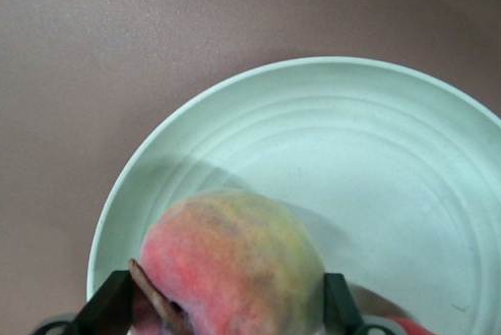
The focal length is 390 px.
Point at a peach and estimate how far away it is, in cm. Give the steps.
Location: (235, 264)
Endpoints: (155, 288), (321, 288)
Apparent span = 321 - 155 = 166 px
Actual span: about 5.6 cm
Distance = focal length * actual span / apparent span = 390 * 5.6 / 166 = 13.2 cm
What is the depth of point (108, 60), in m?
0.204
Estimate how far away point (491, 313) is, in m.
0.198
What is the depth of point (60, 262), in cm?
21.3
